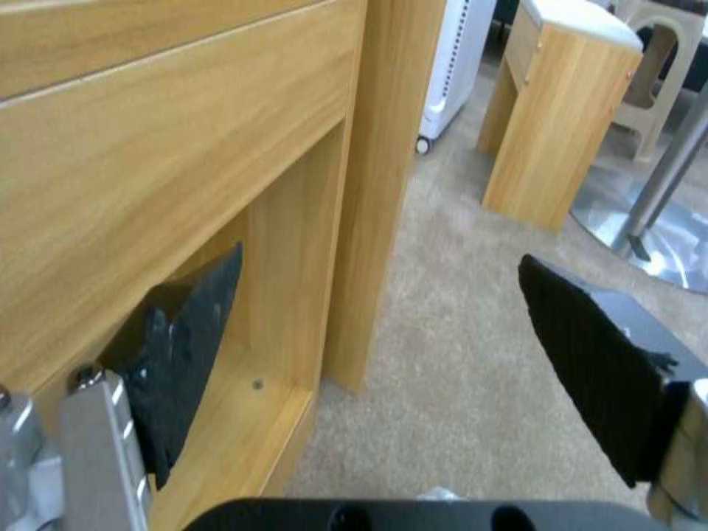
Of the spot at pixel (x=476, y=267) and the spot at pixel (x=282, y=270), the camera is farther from the spot at pixel (x=476, y=267).
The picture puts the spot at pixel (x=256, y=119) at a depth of 20.4 centimetres.
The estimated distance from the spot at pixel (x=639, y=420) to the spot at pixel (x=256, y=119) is 19.5 centimetres.
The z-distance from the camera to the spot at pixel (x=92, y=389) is 7.0 centimetres.
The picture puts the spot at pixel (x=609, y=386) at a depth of 8.9 centimetres.
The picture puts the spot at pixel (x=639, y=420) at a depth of 8.0 centimetres.
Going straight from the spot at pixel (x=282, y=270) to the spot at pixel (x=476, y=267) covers 65.0 centimetres.
